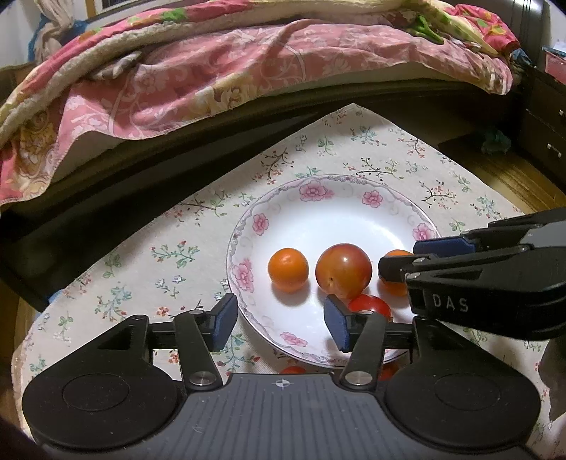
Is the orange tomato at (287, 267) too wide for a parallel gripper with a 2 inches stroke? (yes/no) no
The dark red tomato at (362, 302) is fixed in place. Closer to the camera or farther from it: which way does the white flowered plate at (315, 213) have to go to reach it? closer
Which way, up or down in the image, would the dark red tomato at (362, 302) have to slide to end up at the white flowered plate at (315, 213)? up
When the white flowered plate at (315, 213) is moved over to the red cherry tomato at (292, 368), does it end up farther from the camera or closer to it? closer
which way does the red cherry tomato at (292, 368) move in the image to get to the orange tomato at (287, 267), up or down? up
